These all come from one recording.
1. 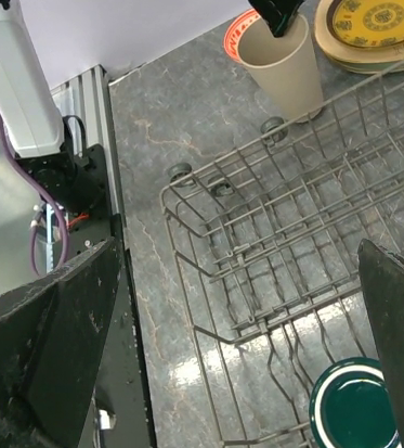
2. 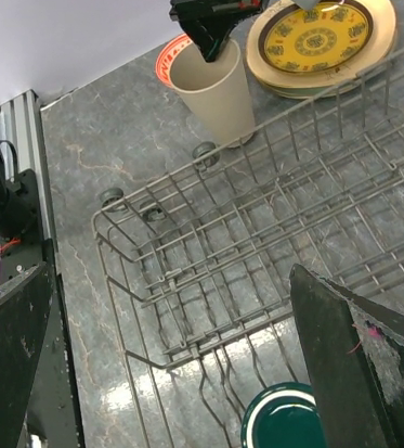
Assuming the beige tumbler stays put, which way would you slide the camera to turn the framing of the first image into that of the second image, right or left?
right

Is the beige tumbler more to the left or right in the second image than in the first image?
left

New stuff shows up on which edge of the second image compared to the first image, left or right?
right

